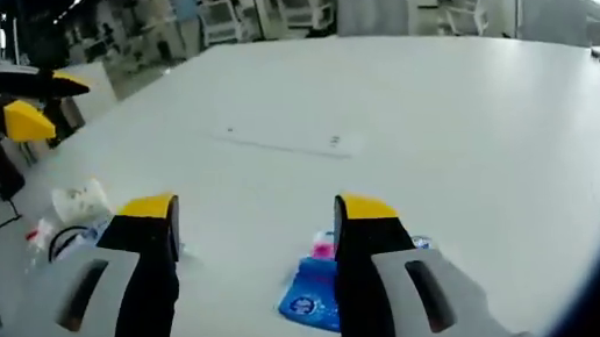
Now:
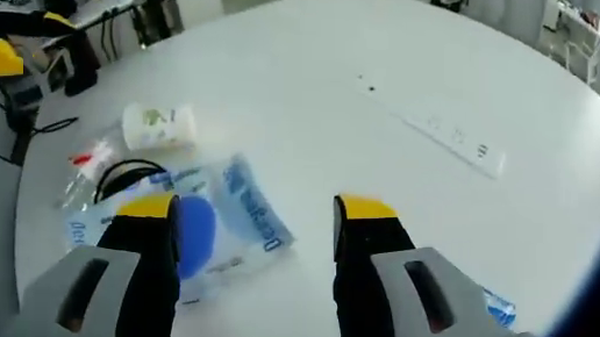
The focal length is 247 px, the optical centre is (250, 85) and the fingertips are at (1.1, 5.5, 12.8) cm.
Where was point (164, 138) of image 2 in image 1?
[84, 207]
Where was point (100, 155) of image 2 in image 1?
[44, 229]
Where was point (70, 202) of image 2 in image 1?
[33, 266]
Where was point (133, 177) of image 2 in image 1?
[71, 240]
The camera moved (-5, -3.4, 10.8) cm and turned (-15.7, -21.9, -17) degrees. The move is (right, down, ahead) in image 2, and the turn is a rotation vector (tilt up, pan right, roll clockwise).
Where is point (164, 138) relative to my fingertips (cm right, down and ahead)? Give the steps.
In image 1: (84, 207)
Lens distortion: too large to triangulate
Depth by eye ≈ 27.7 cm
Right of the camera ≈ -10.2 cm
Down from the camera ≈ 6.3 cm
From the fingertips = (right, down, depth) - fingertips = (-10.2, 6.3, 27.7) - (1.1, 5.5, 12.8) = (-11.3, 0.8, 14.9) cm
If I closed now, would that point be between the fingertips? no
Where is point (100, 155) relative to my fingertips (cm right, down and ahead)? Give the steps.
In image 1: (44, 229)
Lens distortion: too large to triangulate
Depth by eye ≈ 24.6 cm
Right of the camera ≈ -17.8 cm
Down from the camera ≈ 8.3 cm
From the fingertips = (right, down, depth) - fingertips = (-17.8, 8.3, 24.6) - (1.1, 5.5, 12.8) = (-18.9, 2.8, 11.8) cm
If I closed now, would that point be between the fingertips? no
